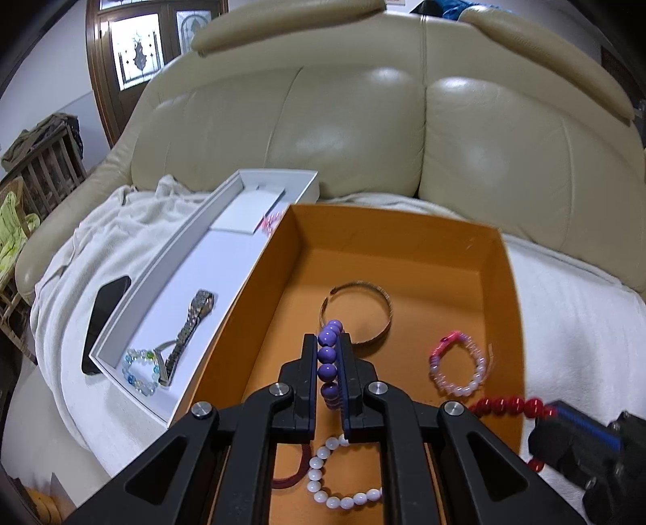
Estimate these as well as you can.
viewer distance to the spot at pixel (x=445, y=451): 5 cm
the spot at pixel (x=235, y=239) observed depth: 30 cm
range to the spot at pixel (x=371, y=427): 6 cm
the spot at pixel (x=248, y=300) to the spot at pixel (x=445, y=451) straight line: 16 cm
